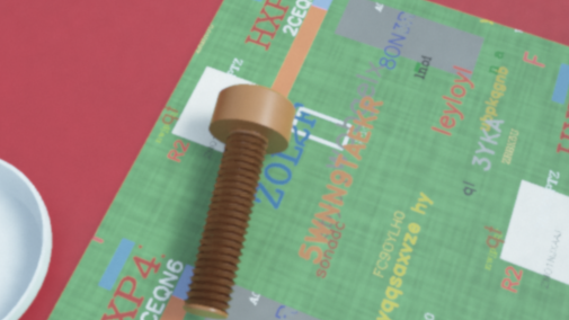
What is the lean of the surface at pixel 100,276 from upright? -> 90 degrees.
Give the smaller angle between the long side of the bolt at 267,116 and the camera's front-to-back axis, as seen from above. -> 16 degrees.
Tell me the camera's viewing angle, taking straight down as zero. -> 22 degrees.
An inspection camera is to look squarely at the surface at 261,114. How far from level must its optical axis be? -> 70 degrees.
